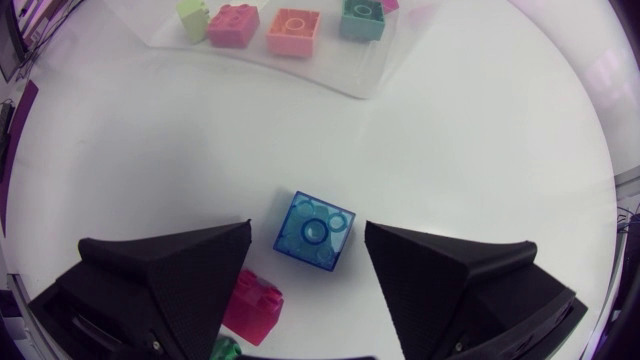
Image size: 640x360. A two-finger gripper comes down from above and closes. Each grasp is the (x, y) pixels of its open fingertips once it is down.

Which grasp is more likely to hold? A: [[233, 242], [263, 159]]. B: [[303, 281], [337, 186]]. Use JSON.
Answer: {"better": "B", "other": "misses"}

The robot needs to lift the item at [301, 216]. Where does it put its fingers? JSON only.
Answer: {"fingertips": [[267, 212], [359, 248]]}

